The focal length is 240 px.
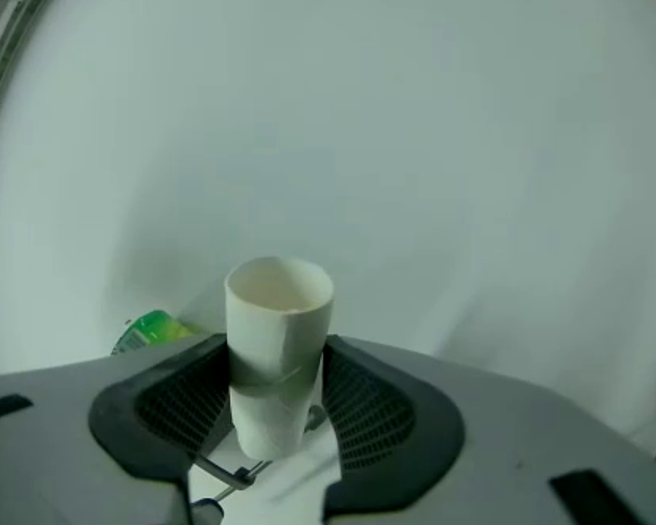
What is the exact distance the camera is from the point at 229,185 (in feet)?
0.75

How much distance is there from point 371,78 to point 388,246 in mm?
173

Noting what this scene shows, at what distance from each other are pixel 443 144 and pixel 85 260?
0.51 metres

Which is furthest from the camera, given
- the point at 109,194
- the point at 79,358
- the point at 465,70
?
the point at 79,358

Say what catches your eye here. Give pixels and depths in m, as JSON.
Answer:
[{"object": "tube", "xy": [281, 341], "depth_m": 0.088}]

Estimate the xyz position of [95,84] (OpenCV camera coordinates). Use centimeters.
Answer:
(-39.5, -29.9, 21.3)

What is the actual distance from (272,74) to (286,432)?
0.31 m

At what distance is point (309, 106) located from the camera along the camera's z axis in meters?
0.21

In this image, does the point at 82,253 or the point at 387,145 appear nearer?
the point at 387,145

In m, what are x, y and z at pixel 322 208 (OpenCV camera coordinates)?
(-0.005, -0.052, 0.228)

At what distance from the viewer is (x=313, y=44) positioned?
19.7 cm

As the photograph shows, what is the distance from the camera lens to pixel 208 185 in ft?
0.76

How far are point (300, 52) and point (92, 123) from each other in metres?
0.36

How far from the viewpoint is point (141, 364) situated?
63mm

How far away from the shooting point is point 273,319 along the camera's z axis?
0.08 meters

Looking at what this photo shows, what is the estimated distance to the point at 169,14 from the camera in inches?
7.42

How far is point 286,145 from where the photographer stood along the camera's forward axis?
21.9cm

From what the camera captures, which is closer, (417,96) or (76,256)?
(417,96)
